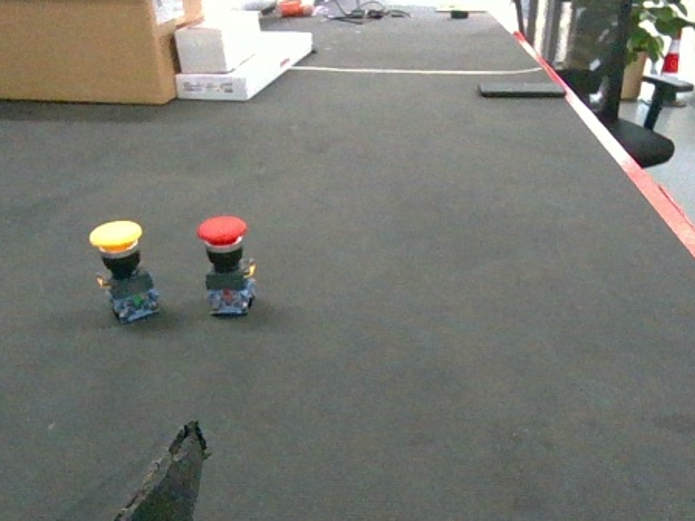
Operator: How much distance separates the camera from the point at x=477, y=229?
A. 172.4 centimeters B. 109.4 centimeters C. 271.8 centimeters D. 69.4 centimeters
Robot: D. 69.4 centimeters
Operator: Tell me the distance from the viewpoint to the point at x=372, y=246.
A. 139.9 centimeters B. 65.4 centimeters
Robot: B. 65.4 centimeters
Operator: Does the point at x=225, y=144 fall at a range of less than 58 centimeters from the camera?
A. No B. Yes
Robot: A. No
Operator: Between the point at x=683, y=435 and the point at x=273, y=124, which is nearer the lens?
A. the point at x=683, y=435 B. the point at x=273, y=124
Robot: A. the point at x=683, y=435
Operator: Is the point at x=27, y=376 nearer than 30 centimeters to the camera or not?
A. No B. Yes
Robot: A. No
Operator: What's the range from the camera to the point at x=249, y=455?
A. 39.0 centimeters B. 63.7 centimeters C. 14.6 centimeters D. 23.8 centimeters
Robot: A. 39.0 centimeters
